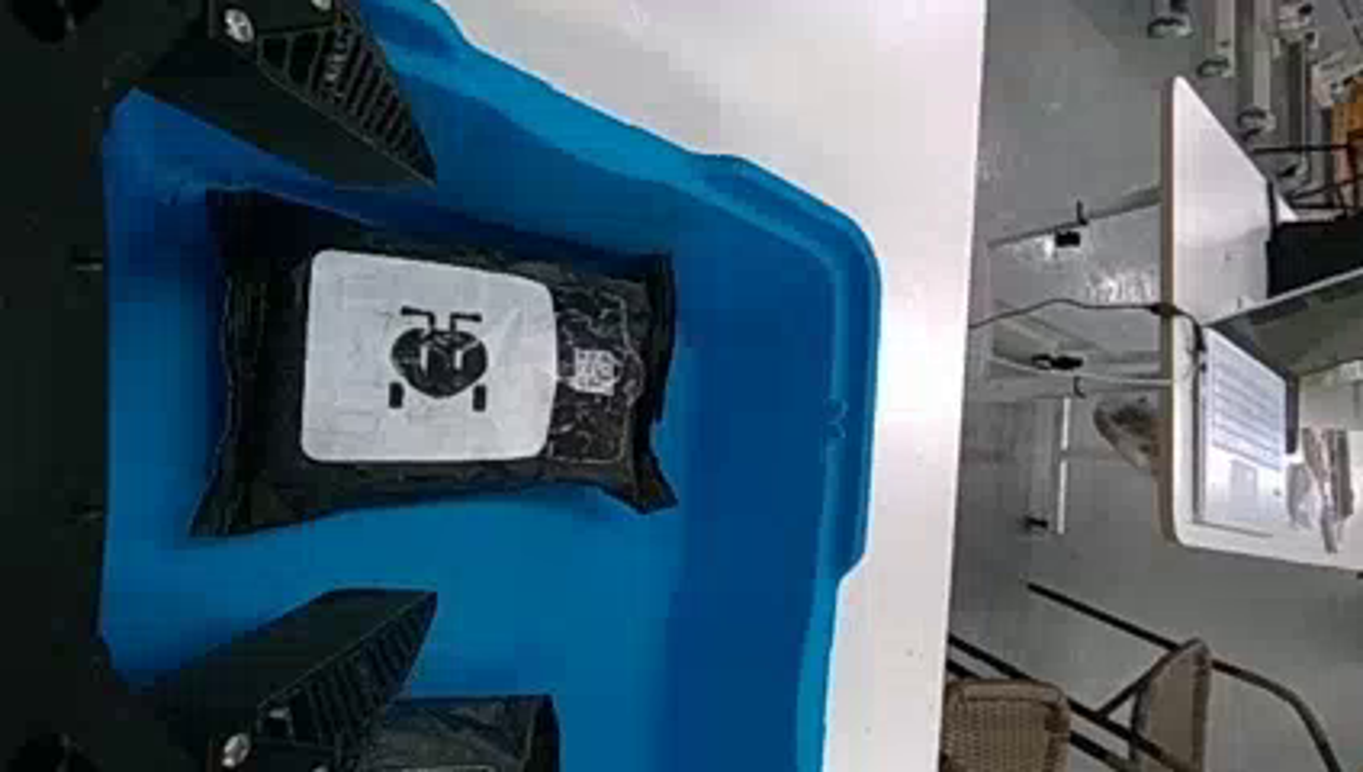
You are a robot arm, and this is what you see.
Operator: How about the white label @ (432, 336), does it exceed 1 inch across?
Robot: Yep.
